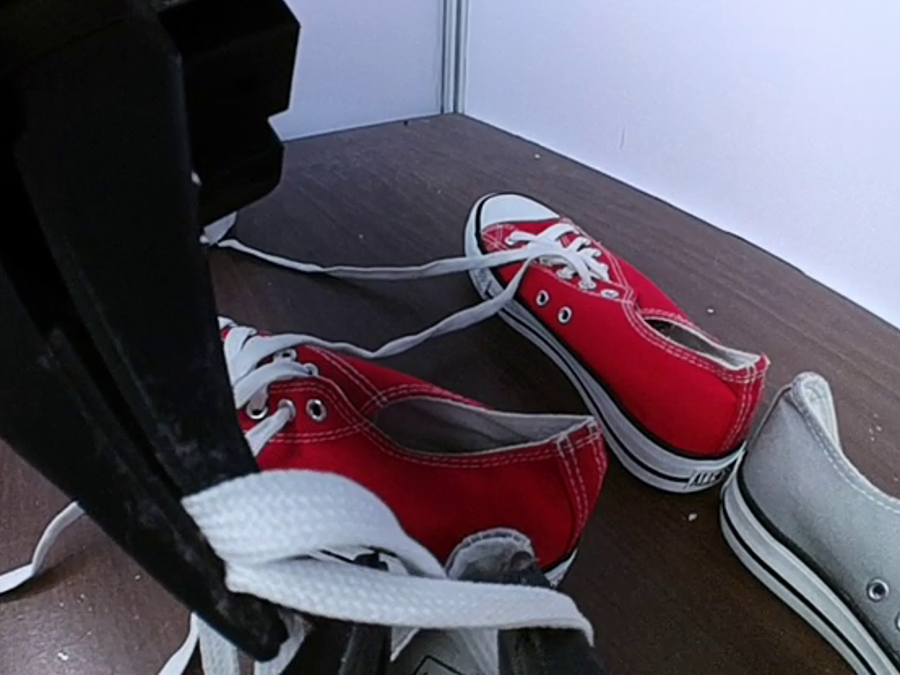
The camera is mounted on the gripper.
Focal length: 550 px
Question: Which vertical direction in the image leads the gripper toward the grey shoe seen at (852, 554)?
a: up b: down
Answer: b: down

Question: Quick one: in the image, is the red sneaker seen at (675, 395) down or up from the grey shoe seen at (852, 554)?
a: up b: down
Answer: a: up

Question: relative to the red sneaker seen at (675, 395), is the grey shoe seen at (852, 554) left or right in the picture?
a: right b: left
Answer: a: right

Question: For the grey shoe seen at (852, 554) to reach the red sneaker seen at (675, 395), which depth direction relative to the camera is needed: farther or closer?
a: closer b: farther
Answer: b: farther

